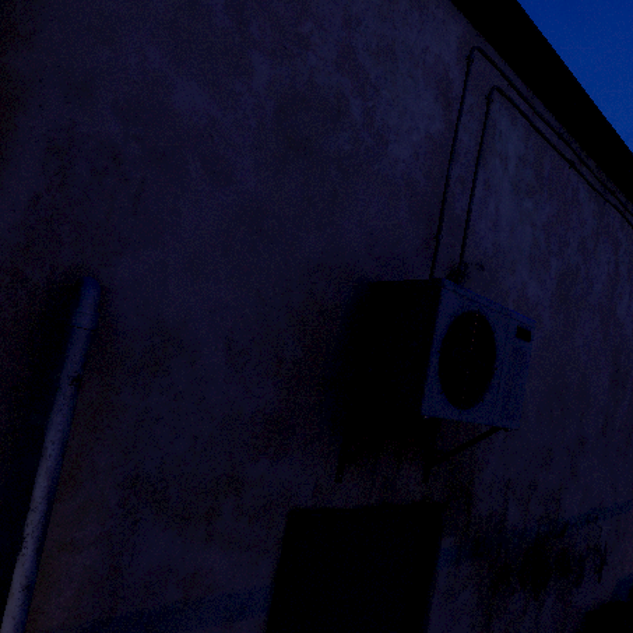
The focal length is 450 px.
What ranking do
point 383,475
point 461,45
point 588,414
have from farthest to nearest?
1. point 588,414
2. point 461,45
3. point 383,475

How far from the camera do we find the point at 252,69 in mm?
1691

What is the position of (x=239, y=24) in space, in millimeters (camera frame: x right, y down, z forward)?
(-282, -1048, 1654)

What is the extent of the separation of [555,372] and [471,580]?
1.58 metres

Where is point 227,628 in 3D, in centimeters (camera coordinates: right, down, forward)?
(-35, 121, 166)

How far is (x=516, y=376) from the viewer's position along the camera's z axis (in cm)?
214

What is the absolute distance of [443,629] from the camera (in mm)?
2572

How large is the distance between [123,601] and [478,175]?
265 cm

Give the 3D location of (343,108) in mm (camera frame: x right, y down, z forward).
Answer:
(108, -890, 1978)

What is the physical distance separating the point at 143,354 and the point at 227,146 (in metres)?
0.80

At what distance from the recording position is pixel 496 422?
2.05 metres

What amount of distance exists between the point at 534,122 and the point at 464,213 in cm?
100

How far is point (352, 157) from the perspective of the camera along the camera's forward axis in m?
2.02

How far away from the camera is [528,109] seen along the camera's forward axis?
2.97 m

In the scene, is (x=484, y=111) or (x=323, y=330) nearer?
(x=323, y=330)

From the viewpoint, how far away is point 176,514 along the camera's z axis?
1.53m

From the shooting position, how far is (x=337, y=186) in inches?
77.5

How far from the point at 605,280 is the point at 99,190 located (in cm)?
397

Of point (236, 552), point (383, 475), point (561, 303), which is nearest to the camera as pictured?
point (236, 552)

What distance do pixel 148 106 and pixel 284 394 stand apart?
113 cm

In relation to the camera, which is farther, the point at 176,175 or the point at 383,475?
the point at 383,475

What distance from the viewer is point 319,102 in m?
1.89

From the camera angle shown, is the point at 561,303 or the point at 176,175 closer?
the point at 176,175
